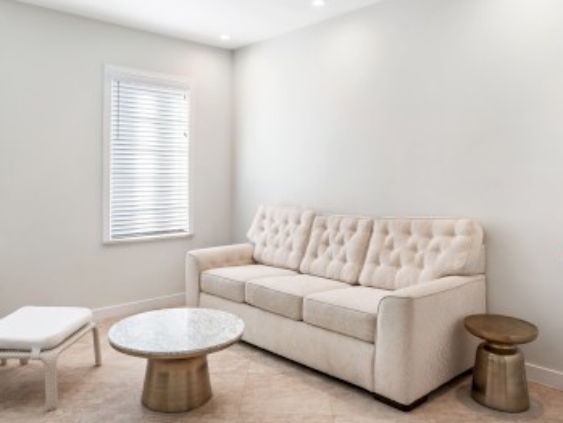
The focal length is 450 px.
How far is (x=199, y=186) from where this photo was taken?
487cm

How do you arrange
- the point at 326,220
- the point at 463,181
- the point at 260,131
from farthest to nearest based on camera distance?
the point at 260,131 > the point at 326,220 > the point at 463,181

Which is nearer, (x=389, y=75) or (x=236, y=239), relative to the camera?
(x=389, y=75)

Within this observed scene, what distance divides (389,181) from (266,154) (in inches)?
60.1

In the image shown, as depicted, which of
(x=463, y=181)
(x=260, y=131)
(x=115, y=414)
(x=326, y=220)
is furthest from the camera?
(x=260, y=131)

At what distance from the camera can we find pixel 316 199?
4304mm

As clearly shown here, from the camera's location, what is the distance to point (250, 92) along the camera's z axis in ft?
16.1

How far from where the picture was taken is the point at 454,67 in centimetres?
329

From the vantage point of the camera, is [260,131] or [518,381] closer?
[518,381]

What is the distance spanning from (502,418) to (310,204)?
7.87 ft

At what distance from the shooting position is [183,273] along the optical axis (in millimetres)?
4767

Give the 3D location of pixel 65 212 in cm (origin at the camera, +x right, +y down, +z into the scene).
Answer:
(-192, 1, 390)

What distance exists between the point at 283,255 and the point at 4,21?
3.01m

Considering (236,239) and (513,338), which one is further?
(236,239)

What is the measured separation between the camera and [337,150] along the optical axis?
409 cm

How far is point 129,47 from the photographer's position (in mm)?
4262

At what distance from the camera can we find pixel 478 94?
10.4 feet

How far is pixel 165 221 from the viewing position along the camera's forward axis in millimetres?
4647

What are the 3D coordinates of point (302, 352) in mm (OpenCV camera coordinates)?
(137, 953, 3059)

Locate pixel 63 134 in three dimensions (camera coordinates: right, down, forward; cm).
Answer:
(-192, -68, 386)

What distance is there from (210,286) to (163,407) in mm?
1380

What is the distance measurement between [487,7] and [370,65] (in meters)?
0.98

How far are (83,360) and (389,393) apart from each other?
214 cm
